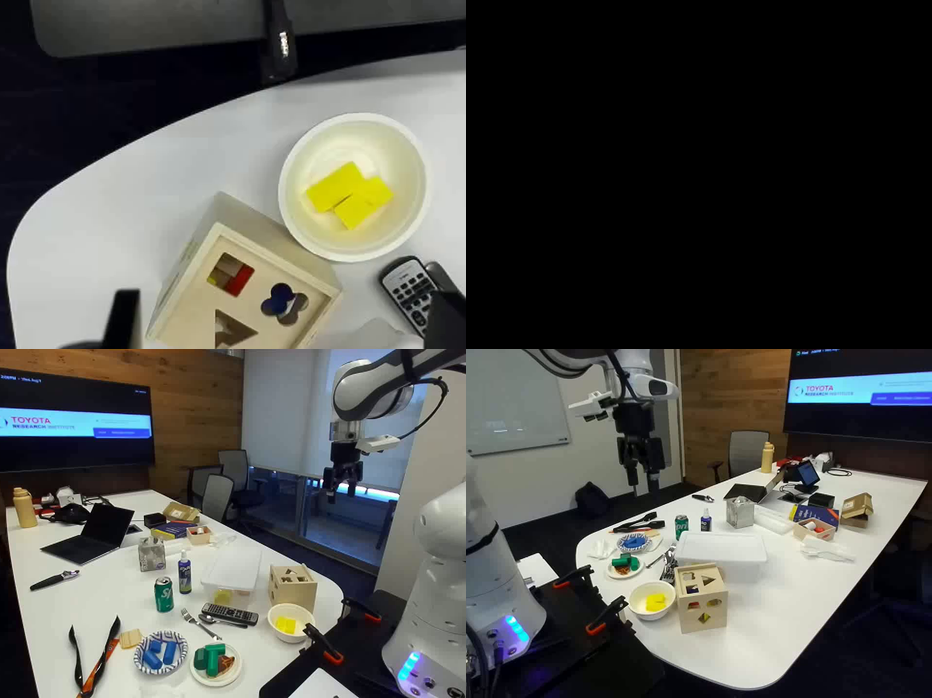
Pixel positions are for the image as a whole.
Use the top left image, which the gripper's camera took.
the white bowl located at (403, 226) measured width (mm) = 148
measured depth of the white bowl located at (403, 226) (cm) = 53
